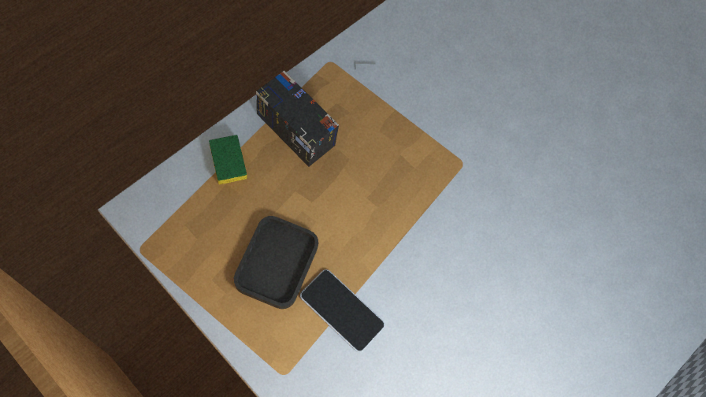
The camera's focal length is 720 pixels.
How far from the camera would you say the box at x=296, y=118 is? 134cm
How far from the camera would you say the tray at x=276, y=262 is? 133cm
How far from the camera would you say the sponge at x=228, y=159 is? 137cm
How far from the camera would you say the spot at x=301, y=256 is? 134cm
How far from the camera would you say the phone at x=342, y=310 is? 130cm
How far from the camera would you say the spot at x=219, y=145 is? 138cm
Depth to the spot at x=335, y=129, please. 135cm
Depth-wise, which is further back, the spot at x=82, y=352 or the spot at x=264, y=42? the spot at x=264, y=42
